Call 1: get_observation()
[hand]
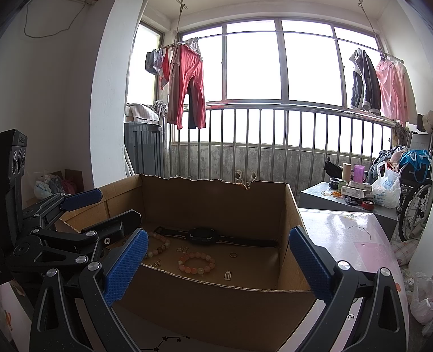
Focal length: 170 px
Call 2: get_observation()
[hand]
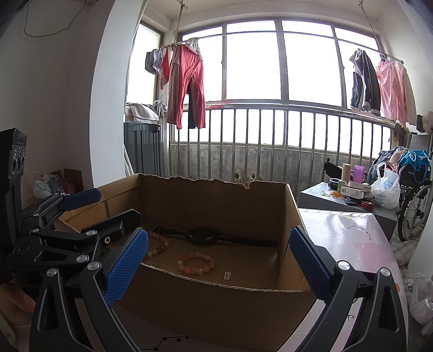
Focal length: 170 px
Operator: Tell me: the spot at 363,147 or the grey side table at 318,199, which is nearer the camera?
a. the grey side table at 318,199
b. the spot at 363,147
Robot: a
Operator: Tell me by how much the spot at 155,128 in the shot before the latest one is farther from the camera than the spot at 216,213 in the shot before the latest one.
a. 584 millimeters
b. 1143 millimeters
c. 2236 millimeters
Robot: b
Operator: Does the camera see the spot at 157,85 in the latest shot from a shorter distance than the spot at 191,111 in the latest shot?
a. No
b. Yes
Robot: a
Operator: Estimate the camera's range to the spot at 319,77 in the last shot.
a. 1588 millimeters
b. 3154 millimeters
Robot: a
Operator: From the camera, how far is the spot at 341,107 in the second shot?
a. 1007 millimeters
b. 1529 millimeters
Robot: b
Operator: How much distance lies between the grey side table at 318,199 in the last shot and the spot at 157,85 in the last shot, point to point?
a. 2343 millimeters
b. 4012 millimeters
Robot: a
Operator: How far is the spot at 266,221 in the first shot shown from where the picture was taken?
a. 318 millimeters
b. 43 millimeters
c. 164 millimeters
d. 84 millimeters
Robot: a
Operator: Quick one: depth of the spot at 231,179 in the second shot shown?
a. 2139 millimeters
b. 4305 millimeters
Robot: a
